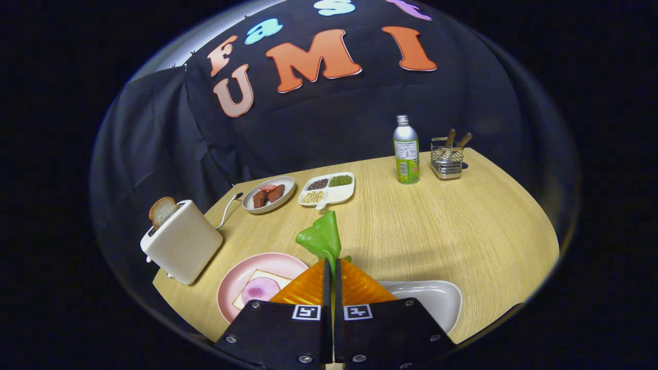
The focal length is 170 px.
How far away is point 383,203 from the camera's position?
1.256ft

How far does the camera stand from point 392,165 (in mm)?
539

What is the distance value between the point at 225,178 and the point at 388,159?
1.062 m

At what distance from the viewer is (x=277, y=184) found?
630 millimetres

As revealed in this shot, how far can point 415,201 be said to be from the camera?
35.5cm

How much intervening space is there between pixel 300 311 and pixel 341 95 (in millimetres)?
725

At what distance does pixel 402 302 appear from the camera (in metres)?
0.062

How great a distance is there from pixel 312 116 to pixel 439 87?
1.876ft

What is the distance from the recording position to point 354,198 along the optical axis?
432 mm

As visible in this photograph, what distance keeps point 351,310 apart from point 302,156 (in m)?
0.823

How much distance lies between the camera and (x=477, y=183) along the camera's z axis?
330 millimetres

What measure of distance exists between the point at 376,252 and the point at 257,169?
37.33 inches

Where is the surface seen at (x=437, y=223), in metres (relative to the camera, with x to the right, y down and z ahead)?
(0.203, 0.071, 0.283)

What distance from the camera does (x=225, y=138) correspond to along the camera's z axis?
87.8cm

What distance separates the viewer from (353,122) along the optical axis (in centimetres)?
64.1

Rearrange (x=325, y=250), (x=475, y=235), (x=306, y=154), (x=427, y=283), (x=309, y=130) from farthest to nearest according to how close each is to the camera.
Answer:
(x=306, y=154) → (x=309, y=130) → (x=475, y=235) → (x=427, y=283) → (x=325, y=250)

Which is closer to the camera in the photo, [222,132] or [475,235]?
[475,235]

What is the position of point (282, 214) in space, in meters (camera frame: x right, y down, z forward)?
(-0.146, 0.072, 0.456)

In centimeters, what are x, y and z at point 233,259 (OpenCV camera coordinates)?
(-24.9, 19.1, 33.1)

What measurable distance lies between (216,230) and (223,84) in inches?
36.16

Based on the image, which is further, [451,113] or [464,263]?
[451,113]

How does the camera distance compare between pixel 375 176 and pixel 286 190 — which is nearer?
pixel 375 176

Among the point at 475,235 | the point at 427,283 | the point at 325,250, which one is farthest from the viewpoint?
the point at 475,235
